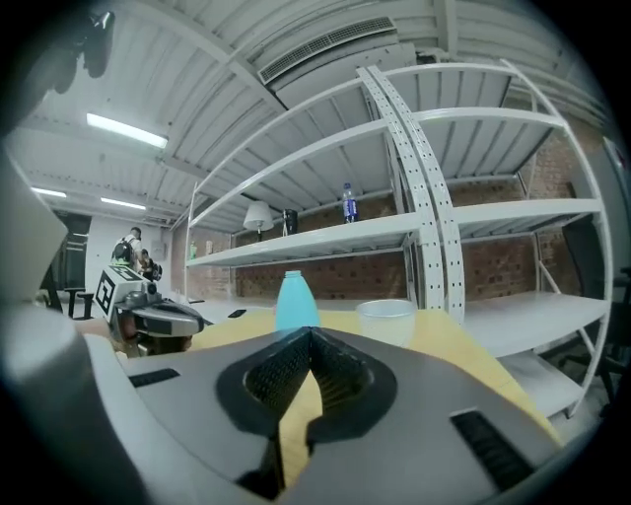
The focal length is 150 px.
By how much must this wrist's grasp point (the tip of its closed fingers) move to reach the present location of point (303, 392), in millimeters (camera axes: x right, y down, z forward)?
(-3, 110, 33)

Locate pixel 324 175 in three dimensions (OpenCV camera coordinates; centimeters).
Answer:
(7.9, -48.0, 83.6)

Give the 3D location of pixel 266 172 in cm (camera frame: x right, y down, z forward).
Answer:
(-24.4, -44.7, 73.2)

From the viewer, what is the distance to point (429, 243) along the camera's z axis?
35.7cm

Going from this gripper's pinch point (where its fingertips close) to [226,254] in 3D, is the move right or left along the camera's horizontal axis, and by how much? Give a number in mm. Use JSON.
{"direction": "left", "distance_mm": 520}

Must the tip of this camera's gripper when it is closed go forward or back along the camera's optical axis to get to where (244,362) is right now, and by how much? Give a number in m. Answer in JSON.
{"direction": "back", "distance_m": 0.049}

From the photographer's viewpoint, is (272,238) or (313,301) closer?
(313,301)

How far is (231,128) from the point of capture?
1.58 m

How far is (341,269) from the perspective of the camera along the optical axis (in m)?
1.16

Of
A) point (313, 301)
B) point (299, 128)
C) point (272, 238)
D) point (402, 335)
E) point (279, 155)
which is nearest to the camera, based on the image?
point (402, 335)

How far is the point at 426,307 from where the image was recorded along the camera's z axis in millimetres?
355

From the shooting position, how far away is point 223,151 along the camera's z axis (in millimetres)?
1972

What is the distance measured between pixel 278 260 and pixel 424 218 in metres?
1.28

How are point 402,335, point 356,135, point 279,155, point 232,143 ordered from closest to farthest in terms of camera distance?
point 402,335
point 356,135
point 279,155
point 232,143

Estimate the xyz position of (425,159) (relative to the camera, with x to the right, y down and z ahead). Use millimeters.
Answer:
(371, -311, 368)

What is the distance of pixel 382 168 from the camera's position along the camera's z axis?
745 millimetres

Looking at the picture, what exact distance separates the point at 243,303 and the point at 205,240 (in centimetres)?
197.4

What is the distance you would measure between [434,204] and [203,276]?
3217 mm

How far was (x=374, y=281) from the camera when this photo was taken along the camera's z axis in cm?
102.5

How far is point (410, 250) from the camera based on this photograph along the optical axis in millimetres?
844

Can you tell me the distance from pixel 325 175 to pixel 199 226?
4.736 feet

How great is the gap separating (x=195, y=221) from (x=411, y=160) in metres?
1.73

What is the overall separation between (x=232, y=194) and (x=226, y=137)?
1748mm

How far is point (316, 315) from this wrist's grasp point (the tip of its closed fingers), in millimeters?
139

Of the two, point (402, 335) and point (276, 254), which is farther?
point (276, 254)

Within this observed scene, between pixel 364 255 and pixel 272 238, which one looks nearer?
pixel 364 255

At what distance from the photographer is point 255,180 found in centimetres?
77.6
